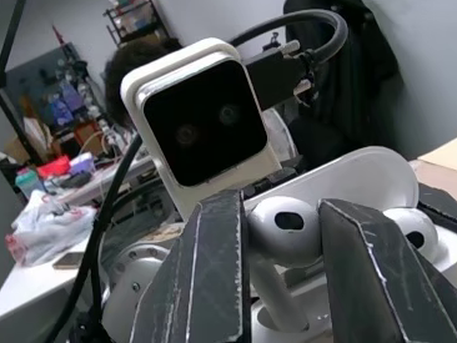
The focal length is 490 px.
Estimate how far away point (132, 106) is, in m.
0.181
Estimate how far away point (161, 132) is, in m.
0.183
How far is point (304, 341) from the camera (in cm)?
13.8
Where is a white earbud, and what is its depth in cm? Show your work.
Position in the image: (285, 223)
Edge pixels: (280, 195), (287, 266)
Apparent span = sqrt((287 - 280)^2 + (266 - 195)^2) = 71 px
Physical span: about 1.5 cm
Distance = focal length * physical span / apparent span = 490 * 1.5 / 71 = 10.4 cm
